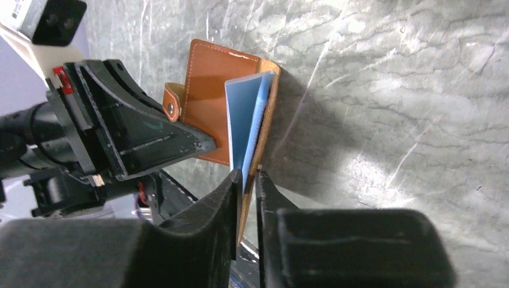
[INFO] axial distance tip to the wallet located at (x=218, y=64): 3.8 inches
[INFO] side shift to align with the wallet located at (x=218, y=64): Left by 1.1 inches
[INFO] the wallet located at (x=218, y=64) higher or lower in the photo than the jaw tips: Higher
